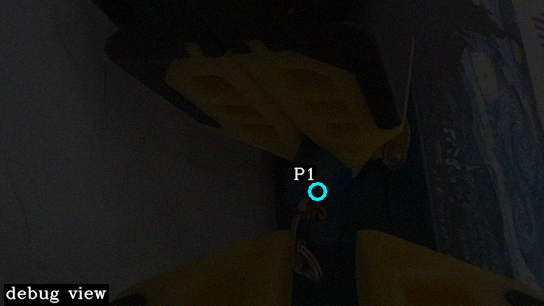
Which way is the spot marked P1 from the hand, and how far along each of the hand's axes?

left: 2 mm, up: 9 mm, forward: 11 mm

